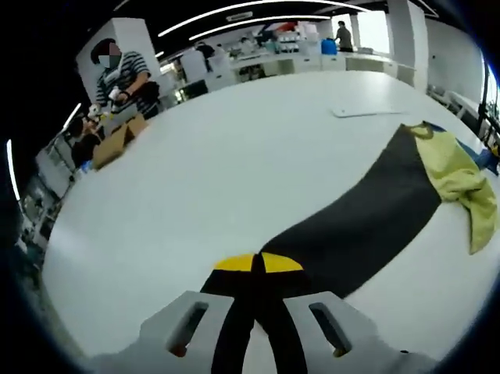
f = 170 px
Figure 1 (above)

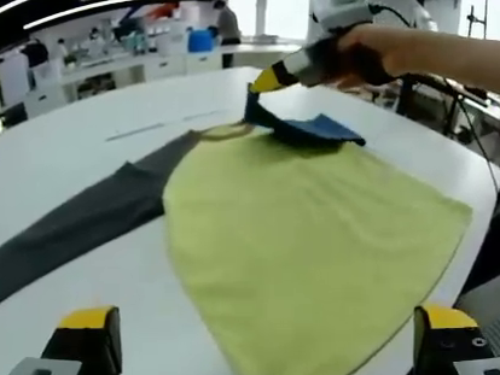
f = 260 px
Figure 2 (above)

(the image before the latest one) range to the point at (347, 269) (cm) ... 12.7
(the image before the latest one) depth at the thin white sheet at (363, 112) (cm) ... 34.3
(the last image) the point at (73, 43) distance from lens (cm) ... 410.1
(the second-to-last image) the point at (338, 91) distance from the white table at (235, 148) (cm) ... 43.8
